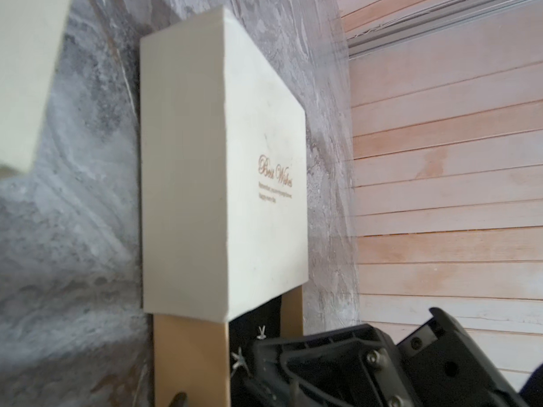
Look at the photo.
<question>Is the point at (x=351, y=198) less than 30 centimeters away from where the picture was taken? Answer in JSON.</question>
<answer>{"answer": false}</answer>
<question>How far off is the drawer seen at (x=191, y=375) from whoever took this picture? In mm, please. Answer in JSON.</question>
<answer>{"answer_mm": 89}</answer>
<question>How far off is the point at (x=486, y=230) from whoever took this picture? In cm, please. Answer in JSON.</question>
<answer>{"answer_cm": 69.1}</answer>
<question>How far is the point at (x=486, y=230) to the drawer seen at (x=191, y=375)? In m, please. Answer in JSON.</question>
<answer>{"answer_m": 0.770}</answer>
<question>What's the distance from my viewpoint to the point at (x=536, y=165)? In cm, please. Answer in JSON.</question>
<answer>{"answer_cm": 67.5}</answer>
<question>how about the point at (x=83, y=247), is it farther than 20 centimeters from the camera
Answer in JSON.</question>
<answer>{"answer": false}</answer>
